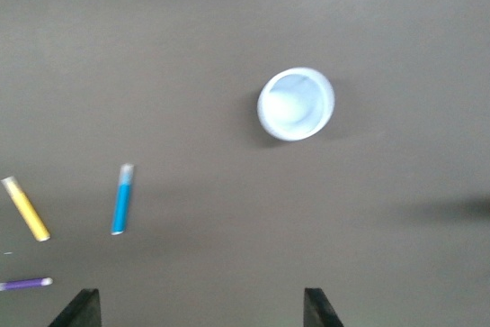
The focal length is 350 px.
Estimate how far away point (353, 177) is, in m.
0.569
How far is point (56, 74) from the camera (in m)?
0.563
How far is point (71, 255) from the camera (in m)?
0.663
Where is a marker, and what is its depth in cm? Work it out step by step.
Position in the image: (19, 196)
Edges: (7, 178), (44, 239)
Size in the image = sqrt((44 - 7)^2 + (239 - 178)^2) = 71 px
Real size: about 13.0 cm
Distance from the camera = focal length * real size / size in the image = 350 * 13.0 / 71 = 64.1 cm
